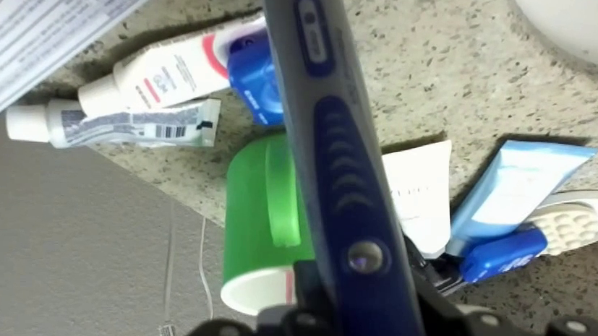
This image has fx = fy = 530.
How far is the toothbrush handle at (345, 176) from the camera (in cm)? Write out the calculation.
Real size ≈ 2.3 cm
Edge pixels: (301, 187), (382, 168)
Size in the image = sqrt((382 - 301)^2 + (187 - 168)^2) = 83 px
Depth = focal length * real size / size in the image = 530 * 2.3 / 83 = 14.7 cm
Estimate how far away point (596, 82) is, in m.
0.25
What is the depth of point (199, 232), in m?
0.69
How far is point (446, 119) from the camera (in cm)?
27.4
